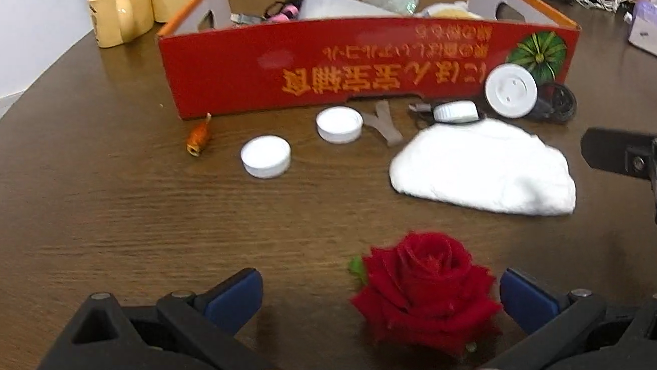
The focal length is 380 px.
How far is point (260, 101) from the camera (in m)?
0.258
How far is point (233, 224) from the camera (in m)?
0.188
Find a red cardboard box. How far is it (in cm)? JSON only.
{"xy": [365, 74], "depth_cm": 26.0}
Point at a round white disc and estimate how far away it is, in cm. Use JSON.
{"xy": [511, 90], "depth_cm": 26.5}
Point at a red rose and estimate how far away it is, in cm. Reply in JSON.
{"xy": [427, 290], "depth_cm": 13.0}
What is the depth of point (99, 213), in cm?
18.6
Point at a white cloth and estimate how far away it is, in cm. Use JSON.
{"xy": [485, 175], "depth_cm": 20.8}
